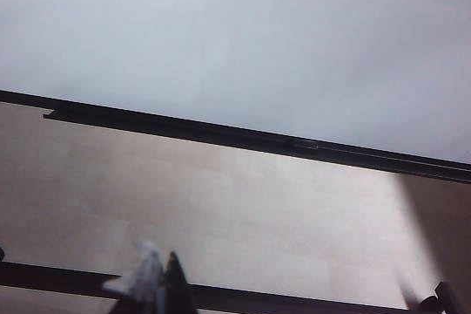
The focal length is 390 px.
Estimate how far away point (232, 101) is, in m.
0.512
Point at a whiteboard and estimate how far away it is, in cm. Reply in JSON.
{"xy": [311, 18], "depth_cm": 43.9}
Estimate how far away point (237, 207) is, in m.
1.304
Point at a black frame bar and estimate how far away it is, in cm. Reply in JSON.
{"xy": [81, 112], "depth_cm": 53.9}
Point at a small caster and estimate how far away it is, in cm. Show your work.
Position in the image: (431, 303)
Edge pixels: (420, 303), (441, 303)
Size in pixels = 441 - 420 = 21 px
Real size ≈ 6.2 cm
Distance = focal length · real size / size in pixels = 390 · 6.2 / 21 = 115.1 cm
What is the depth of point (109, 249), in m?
1.096
